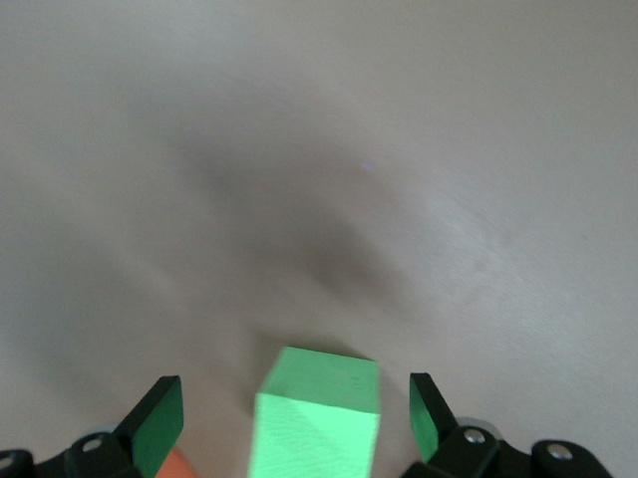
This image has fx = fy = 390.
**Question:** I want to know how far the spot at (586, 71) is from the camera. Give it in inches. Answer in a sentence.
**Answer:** The camera is 8.4 in from the spot at (586, 71).

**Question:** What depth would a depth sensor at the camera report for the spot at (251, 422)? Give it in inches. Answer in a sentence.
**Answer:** The spot at (251, 422) sits about 10.3 in away.

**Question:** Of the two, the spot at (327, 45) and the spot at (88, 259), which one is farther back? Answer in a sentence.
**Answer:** That would be the spot at (88, 259).

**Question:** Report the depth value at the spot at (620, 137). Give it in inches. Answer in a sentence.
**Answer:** It's roughly 8.5 in from the lens.

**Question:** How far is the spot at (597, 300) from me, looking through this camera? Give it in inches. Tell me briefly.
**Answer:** Maybe 8.9 in.

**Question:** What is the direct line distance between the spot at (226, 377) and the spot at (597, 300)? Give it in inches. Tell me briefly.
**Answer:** Close to 9.3 in.

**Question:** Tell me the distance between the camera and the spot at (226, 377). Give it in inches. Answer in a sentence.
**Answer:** The spot at (226, 377) sits about 10.2 in away.

